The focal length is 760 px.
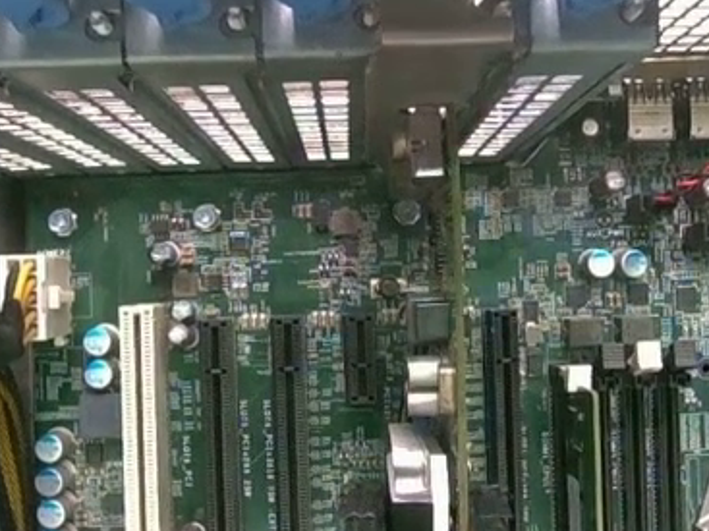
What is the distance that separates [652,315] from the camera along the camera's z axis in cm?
22.1

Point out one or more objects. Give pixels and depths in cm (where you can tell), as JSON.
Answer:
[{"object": "motherboard", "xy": [250, 275], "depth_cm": 22.3}, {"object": "gpu", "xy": [420, 497]}]

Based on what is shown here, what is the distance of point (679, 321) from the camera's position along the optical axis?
22.2 centimetres

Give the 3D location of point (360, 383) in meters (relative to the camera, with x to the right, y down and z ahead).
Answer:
(0.002, 0.034, 0.217)

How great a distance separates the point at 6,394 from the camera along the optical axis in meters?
0.20

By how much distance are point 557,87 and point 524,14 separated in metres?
0.03

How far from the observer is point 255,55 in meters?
0.12

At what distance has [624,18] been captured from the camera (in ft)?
0.38

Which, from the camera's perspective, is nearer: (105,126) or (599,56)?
(599,56)

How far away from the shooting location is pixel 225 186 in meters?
0.22

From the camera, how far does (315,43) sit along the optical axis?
116 mm

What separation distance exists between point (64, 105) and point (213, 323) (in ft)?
0.29

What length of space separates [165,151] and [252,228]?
0.04m

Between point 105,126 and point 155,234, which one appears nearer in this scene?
point 105,126

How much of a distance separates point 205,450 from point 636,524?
12.7 cm

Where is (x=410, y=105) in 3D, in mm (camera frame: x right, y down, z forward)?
(11, -31, 149)

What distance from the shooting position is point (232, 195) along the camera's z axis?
0.22 metres

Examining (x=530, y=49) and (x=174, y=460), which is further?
(x=174, y=460)
